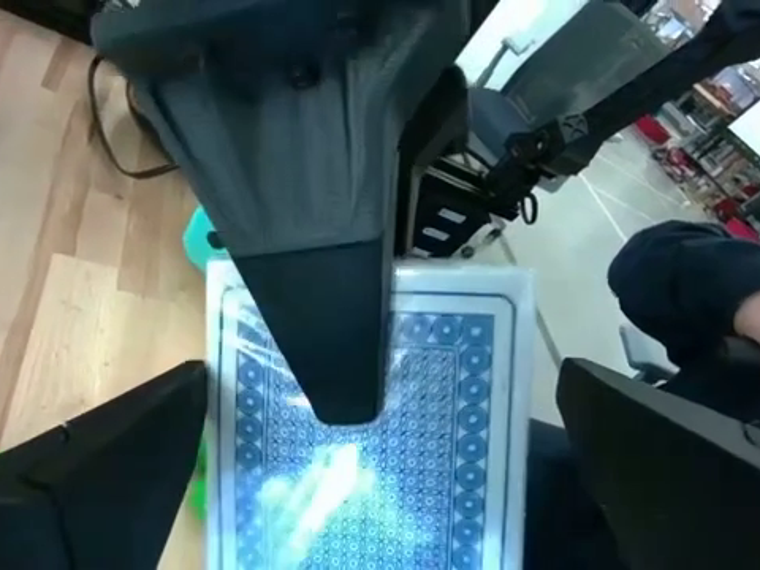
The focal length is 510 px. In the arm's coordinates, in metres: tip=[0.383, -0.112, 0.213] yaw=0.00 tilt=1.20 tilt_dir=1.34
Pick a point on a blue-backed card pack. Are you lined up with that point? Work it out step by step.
Blue-backed card pack: pixel (388, 493)
Spot straight below the gripper: (389, 379)
Error right in the image ≈ 0.006 m
Error up in the image ≈ -0.020 m
Image right, in the arm's axes = (cos(yaw), sin(yaw)) = (cos(0.00), sin(0.00)) = (1.000, 0.000)
Image up, in the arm's axes = (-sin(yaw), cos(yaw)) = (0.000, 1.000)
Move = error right * image right + error up * image up = 0.006 * (1.000, 0.000) + (-0.020) * (0.000, 1.000) = (0.006, -0.020) m
Target = tip + move = (0.383, -0.112) + (0.006, -0.020) = (0.389, -0.132) m
Distance to move = sqrt(0.006^2 + (-0.020)^2) = 0.021 m
Lined up (within 0.02 m)? 0.021 >= 0.02, so no
